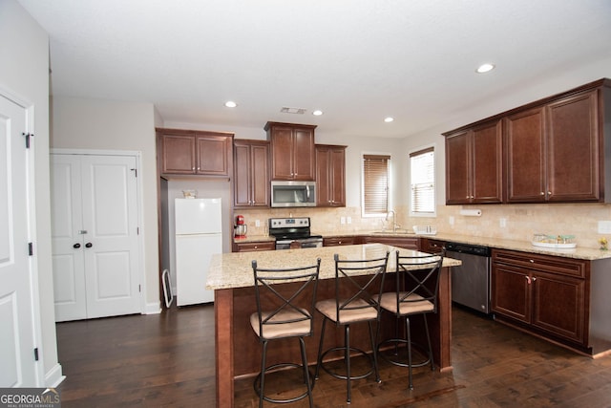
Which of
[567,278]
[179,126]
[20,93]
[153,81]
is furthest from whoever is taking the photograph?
[179,126]

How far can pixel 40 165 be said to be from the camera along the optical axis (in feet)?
6.95

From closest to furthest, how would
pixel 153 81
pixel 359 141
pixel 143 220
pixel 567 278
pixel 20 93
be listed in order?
pixel 20 93, pixel 567 278, pixel 153 81, pixel 143 220, pixel 359 141

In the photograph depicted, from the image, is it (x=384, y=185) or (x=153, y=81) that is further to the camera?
(x=384, y=185)

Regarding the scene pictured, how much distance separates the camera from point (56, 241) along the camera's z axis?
11.2 ft

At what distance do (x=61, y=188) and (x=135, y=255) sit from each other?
3.81 ft

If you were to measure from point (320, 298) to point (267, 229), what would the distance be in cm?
261

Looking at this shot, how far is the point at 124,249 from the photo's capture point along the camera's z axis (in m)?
3.65

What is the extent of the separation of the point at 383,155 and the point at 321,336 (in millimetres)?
4207

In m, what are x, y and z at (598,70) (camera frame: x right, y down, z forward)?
(2.84, -1.30, 2.74)

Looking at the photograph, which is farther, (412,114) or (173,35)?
(412,114)

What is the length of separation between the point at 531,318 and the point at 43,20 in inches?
196

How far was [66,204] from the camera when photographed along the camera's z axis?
11.3ft

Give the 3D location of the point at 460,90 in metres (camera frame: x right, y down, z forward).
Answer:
(1.85, -1.36, 3.38)

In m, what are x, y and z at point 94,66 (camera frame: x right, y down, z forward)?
(-2.02, -1.32, 2.71)

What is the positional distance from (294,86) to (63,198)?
3.10 metres

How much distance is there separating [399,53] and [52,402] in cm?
386

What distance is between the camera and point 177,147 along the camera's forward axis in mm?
4027

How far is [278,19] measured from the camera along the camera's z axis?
206cm

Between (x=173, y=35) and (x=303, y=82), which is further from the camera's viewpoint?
(x=303, y=82)

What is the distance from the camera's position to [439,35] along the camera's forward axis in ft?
7.43

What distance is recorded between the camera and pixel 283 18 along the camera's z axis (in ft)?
6.74

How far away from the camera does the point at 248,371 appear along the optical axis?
2.26 meters
